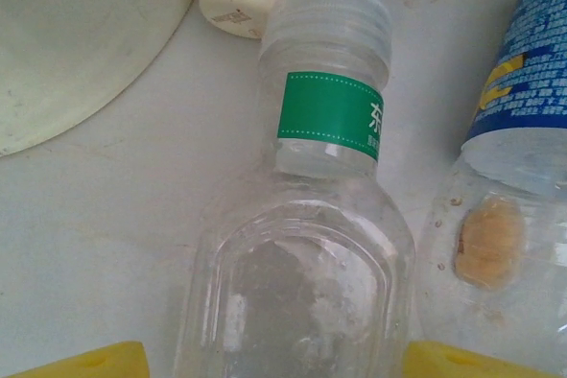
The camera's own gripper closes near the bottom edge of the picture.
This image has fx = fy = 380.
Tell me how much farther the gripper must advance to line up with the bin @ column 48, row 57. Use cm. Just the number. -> 3.6
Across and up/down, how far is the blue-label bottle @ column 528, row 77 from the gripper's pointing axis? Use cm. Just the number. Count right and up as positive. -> 6.9, 6.3
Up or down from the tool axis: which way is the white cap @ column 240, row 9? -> up
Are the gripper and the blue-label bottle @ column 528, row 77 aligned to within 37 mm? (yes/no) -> No
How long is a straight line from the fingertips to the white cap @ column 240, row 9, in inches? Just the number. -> 4.4
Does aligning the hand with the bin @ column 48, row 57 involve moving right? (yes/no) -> No
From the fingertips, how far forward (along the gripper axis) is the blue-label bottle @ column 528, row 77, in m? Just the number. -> 0.040
